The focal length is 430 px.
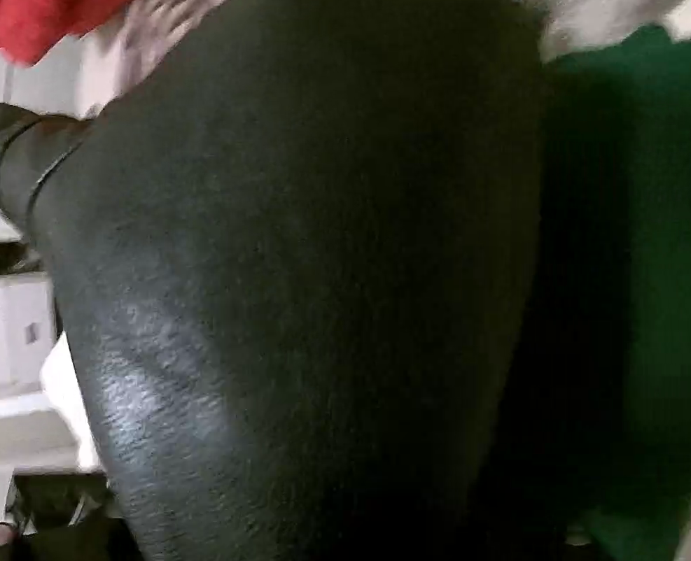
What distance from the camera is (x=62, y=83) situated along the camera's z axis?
1376 mm

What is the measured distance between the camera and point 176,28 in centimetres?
44.9

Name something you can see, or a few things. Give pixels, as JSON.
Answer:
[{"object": "black leather jacket", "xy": [309, 273]}]

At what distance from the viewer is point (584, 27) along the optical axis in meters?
0.153

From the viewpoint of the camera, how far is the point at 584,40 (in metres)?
0.155
